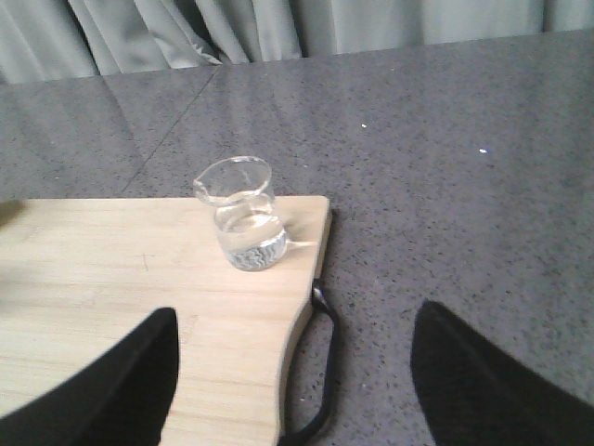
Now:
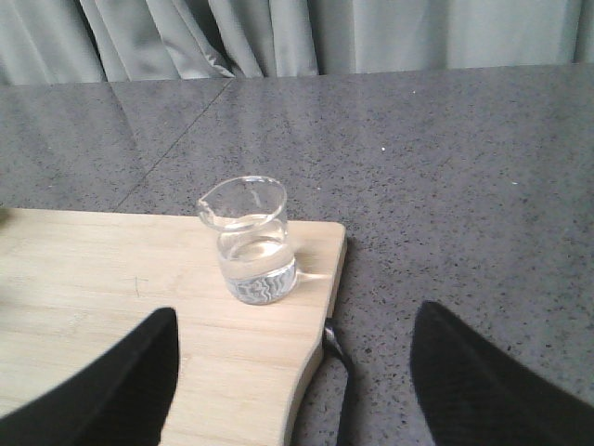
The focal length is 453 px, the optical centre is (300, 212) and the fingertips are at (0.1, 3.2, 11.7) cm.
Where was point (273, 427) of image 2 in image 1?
[270, 370]
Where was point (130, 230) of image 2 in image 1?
[135, 213]
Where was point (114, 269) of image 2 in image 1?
[124, 248]
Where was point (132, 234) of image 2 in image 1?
[137, 217]
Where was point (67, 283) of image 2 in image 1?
[82, 263]
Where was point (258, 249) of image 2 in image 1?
[250, 222]
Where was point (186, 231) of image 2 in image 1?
[186, 211]
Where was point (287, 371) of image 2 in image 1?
[281, 324]
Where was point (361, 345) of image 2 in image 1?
[346, 301]
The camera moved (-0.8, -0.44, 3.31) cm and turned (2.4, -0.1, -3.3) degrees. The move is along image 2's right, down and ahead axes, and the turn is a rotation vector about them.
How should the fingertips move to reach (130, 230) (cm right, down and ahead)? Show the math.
In image 1: (135, 213)
Lens distortion: small
With the camera's turn undone = (135, 213) rotated by (-2.4, 0.1, 3.3) degrees = (135, 222)
Parallax in y = 222 − 230 = -8 px, too small to triangulate
Depth by eye ≈ 34.0 cm
Right of the camera = (x − centre x) × depth / focal length = (130 − 300) × 34.0 / 453 = -12.8 cm
Down from the camera = (y − centre y) × depth / focal length = (230 − 212) × 34.0 / 453 = 1.4 cm
From the fingertips = (right, down, depth) − fingertips = (-12.8, 1.4, 34.0) − (0.1, 3.2, 11.7) = (-12.9, -1.8, 22.3) cm
Between the fingers? no
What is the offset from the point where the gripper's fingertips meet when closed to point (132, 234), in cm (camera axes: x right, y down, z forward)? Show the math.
In image 1: (137, 217)
Lens distortion: small
With the camera's turn undone = (137, 217) rotated by (-2.4, 0.1, 3.3) degrees = (137, 227)
Parallax in y = 227 − 234 = -7 px, too small to triangulate
Depth by eye ≈ 33.5 cm
Right of the camera = (x − centre x) × depth / focal length = (132 − 300) × 33.5 / 453 = -12.4 cm
Down from the camera = (y − centre y) × depth / focal length = (234 − 212) × 33.5 / 453 = 1.6 cm
From the fingertips = (right, down, depth) − fingertips = (-12.4, 1.6, 33.5) − (0.1, 3.2, 11.7) = (-12.5, -1.6, 21.8) cm
Between the fingers? no
